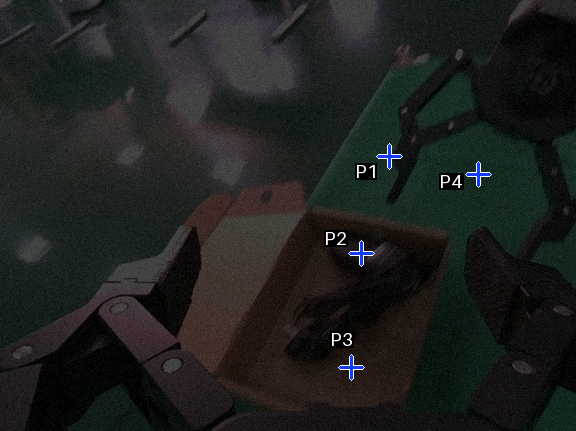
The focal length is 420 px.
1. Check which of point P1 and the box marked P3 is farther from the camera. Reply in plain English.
Comparing how far point P1 and the box marked P3 are from the camera, the farther is point P1.
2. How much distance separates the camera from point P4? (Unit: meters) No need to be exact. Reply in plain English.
In camera coordinates, point P4 has a depth of 0.58 metres.
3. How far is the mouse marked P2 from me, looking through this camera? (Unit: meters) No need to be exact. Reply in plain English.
The mouse marked P2 appears at a camera distance of 0.50 metres.
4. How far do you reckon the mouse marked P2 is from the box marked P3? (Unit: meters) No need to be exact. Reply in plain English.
distance from the mouse marked P2 to the box marked P3 is roughly 0.13 metres
